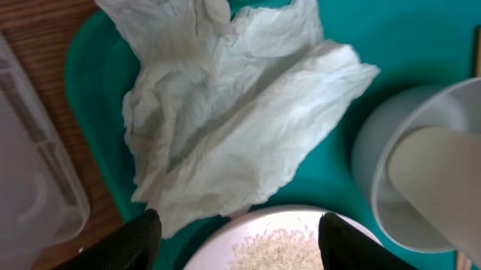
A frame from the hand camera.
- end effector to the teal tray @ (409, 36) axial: 10.9cm
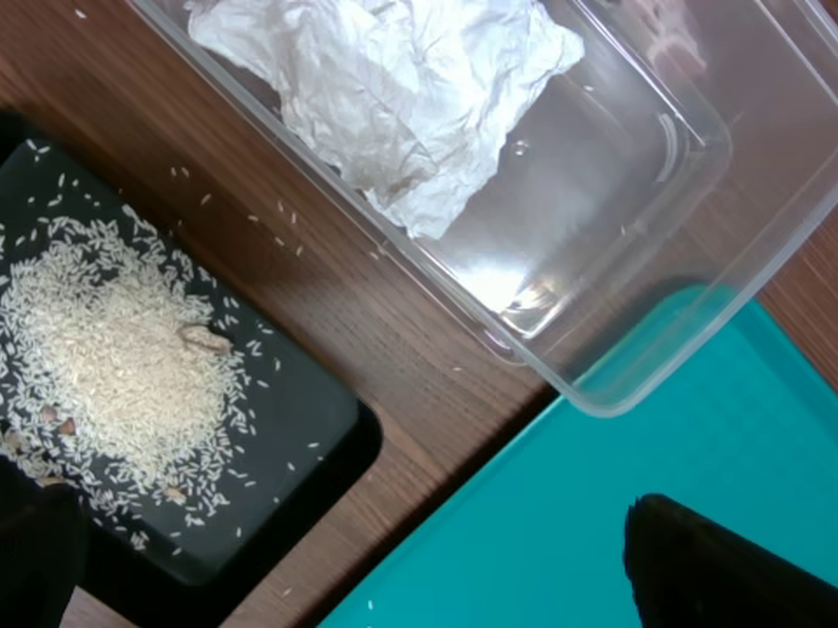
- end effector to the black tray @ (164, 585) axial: 17.9cm
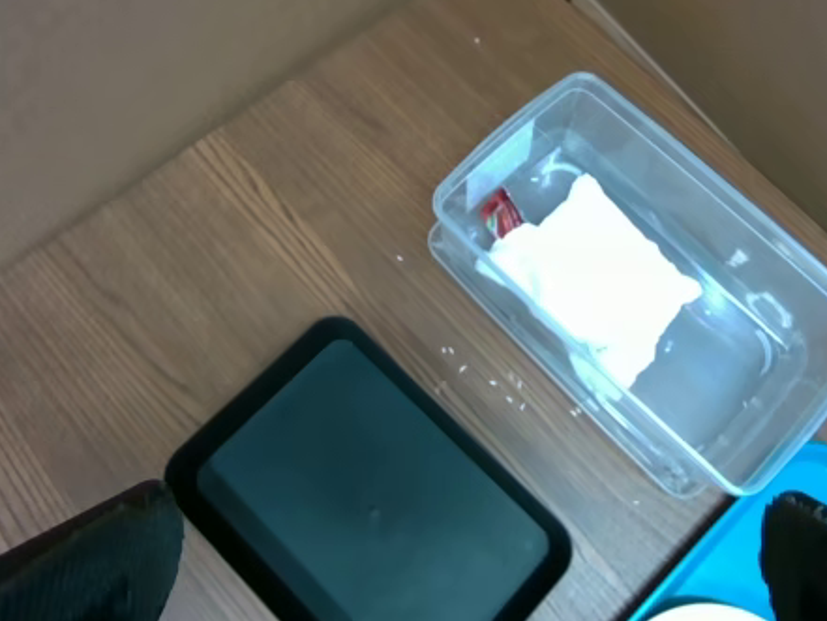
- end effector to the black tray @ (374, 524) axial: 28.3cm
